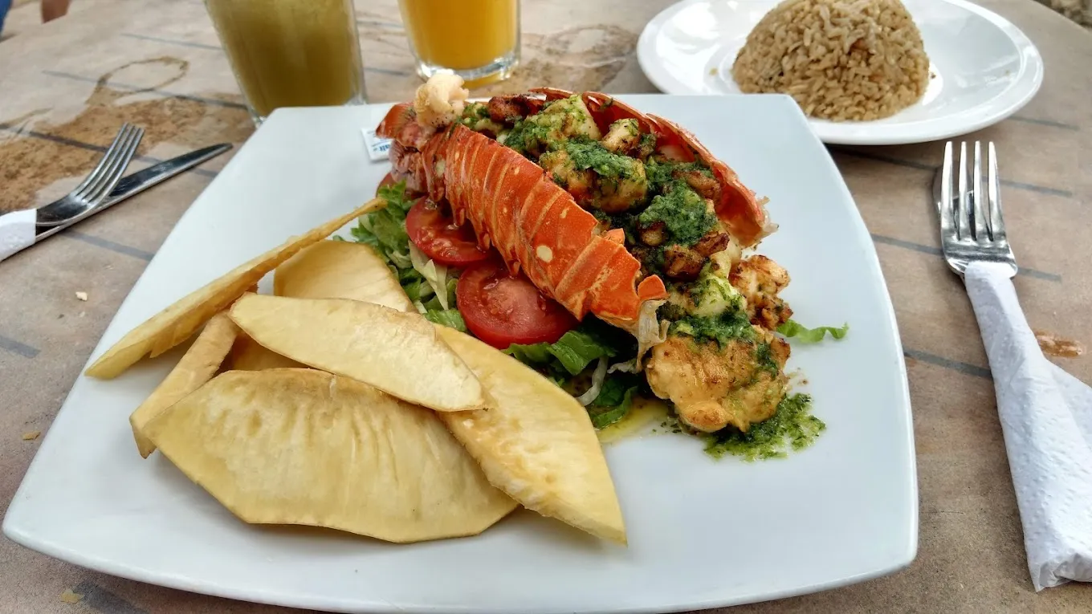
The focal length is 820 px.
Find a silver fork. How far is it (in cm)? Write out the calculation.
Location: (973, 213)
Opposite edges: (960, 143), (983, 262)
Apparent span = sqrt((983 - 960)^2 + (262 - 143)^2) = 121 px
Physical span ≈ 5.1 cm
Distance = focal length * physical span / apparent span = 820 * 5.1 / 121 = 34.6 cm
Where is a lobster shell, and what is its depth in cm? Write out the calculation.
Location: (549, 209)
Opposite edges: (392, 160), (755, 241)
Apparent span = sqrt((755 - 392)^2 + (241 - 160)^2) = 372 px
Physical span ≈ 13.2 cm
Distance = focal length * physical span / apparent span = 820 * 13.2 / 372 = 29.1 cm
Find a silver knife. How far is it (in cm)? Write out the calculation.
Location: (141, 185)
Opposite edges: (34, 237), (228, 143)
Apparent span = sqrt((228 - 34)^2 + (237 - 143)^2) = 216 px
Physical span ≈ 10.4 cm
Distance = focal length * physical span / apparent span = 820 * 10.4 / 216 = 39.5 cm
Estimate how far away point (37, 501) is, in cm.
22.7
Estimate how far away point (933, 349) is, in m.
0.299
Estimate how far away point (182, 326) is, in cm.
26.5
